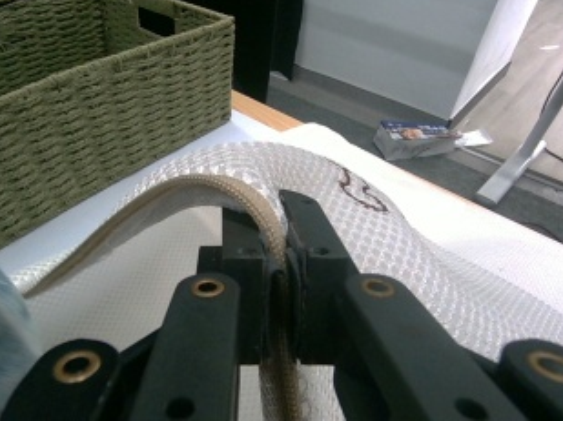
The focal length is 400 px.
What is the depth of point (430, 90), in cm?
150.9
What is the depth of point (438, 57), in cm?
143.3
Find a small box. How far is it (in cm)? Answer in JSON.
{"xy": [405, 139], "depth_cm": 143.6}
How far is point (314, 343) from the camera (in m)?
0.08
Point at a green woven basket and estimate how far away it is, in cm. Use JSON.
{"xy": [10, 124], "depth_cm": 28.5}
